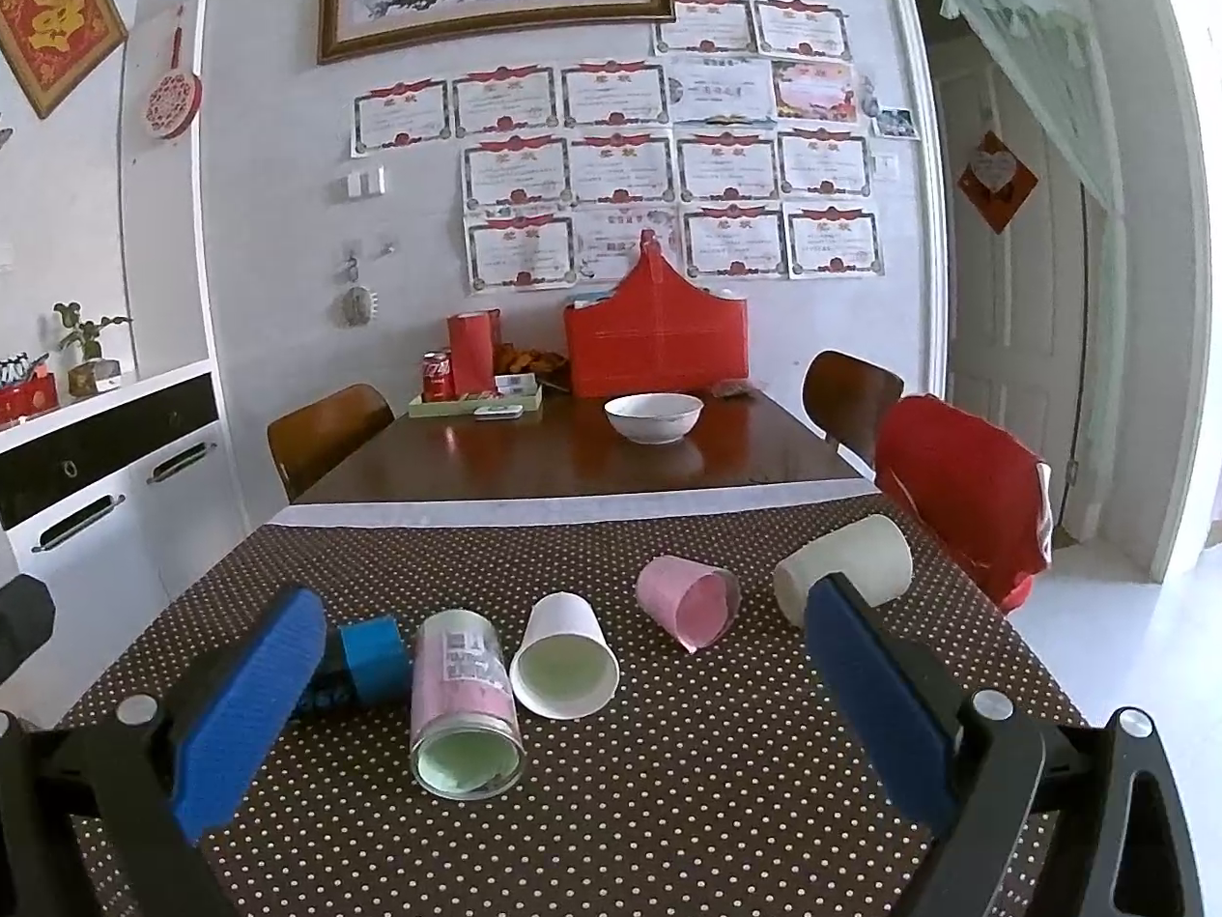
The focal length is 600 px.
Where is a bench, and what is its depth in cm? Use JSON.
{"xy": [656, 880], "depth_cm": 24.4}
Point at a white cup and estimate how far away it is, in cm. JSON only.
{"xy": [563, 657], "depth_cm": 38.8}
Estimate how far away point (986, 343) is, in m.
2.075
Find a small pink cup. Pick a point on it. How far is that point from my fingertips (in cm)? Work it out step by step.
Where the fingertips would meet: pixel (567, 577), depth ~ 12.9 cm
Small pink cup: pixel (690, 601), depth ~ 45.4 cm
Ahead = object depth - fingertip depth = 45.4 - 12.9 = 32.5 cm
Right of the fingertips ~ 10.1 cm
Down from the fingertips ~ 11.4 cm
Total distance = sqrt(ahead**2 + right**2 + down**2) = sqrt(32.5**2 + 10.1**2 + 11.4**2) = 35.9 cm
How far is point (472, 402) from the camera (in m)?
1.300
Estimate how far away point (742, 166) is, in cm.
140.3
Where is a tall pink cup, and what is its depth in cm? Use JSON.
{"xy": [462, 706], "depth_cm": 31.7}
